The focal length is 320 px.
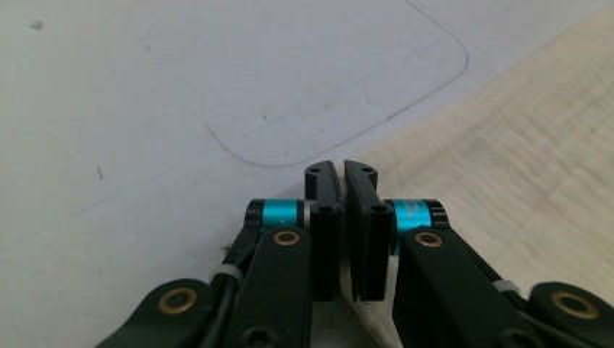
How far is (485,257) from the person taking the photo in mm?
110

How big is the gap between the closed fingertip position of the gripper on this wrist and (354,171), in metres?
0.019

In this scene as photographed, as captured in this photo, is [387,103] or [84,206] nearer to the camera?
[84,206]

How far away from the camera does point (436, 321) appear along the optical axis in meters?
0.056

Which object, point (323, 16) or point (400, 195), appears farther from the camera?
point (323, 16)

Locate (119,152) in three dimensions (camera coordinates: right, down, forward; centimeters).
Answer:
(-7.4, -0.8, 12.3)

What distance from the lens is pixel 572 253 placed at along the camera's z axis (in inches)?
4.51

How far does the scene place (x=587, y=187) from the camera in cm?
13.1

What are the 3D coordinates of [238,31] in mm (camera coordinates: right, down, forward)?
(-37, -77, 168)

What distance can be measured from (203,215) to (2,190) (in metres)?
0.072

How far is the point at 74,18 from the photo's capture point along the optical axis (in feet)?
0.537

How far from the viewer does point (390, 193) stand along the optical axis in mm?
104

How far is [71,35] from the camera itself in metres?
0.157

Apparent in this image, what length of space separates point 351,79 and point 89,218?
0.408 feet

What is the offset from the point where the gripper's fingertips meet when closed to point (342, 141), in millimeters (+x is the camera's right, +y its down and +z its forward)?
(5, -21, 20)

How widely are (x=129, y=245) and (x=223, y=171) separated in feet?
0.133

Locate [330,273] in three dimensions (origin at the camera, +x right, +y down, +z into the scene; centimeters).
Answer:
(0.6, 2.5, 7.9)

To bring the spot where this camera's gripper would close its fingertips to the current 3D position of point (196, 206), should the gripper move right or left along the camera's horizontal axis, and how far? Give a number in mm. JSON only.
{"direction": "left", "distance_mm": 50}

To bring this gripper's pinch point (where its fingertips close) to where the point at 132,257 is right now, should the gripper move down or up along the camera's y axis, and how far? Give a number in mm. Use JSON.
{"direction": "down", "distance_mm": 20}

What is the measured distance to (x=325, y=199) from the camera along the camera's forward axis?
0.083 m

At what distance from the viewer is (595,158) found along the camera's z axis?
0.457 feet

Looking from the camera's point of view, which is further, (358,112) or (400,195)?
(358,112)

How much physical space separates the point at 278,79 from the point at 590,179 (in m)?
0.144

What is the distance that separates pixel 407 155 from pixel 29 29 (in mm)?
194

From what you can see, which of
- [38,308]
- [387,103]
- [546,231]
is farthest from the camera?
[387,103]

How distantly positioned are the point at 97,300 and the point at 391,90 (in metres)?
0.143

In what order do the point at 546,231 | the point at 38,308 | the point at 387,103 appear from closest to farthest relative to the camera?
the point at 38,308 < the point at 546,231 < the point at 387,103
